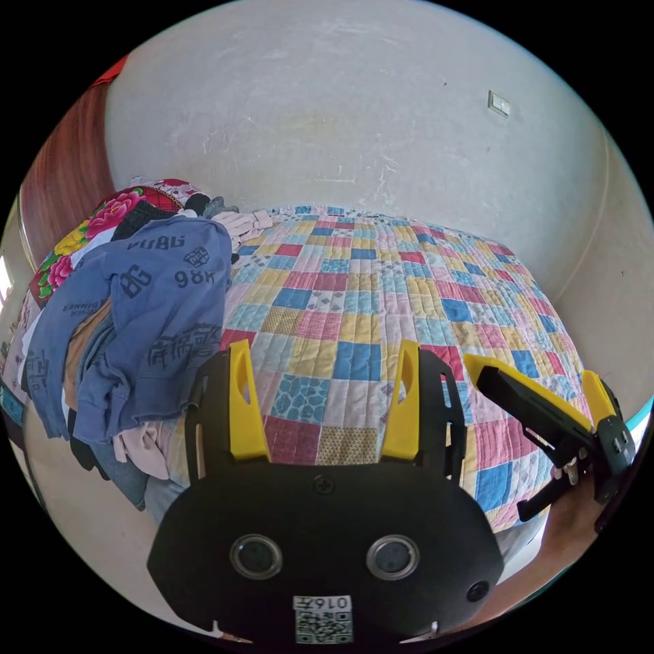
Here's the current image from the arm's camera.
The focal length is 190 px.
Operator: Distance of the surface at (353,214) relative to the surface at (317,414)? Use centimeters. Round it. Digits only.
Robot: 77
Operator: Of the surface at (353,214) and the surface at (330,447), which has the smaller depth?
Robot: surface at (330,447)
Operator: What's the distance between the surface at (220,191) and the surface at (330,447)? Use centimeters. Round it. Digits only.
Robot: 105
Operator: So how far away from us is the surface at (221,298) in this picture? Use centimeters. Round it. Digits only.
Robot: 38
Operator: the depth at the surface at (317,414)? Use centimeters. Round it. Digits only.
Robot: 24
Operator: Answer this for the image: the surface at (220,191) closer to the camera than the surface at (275,306)?
Robot: No.
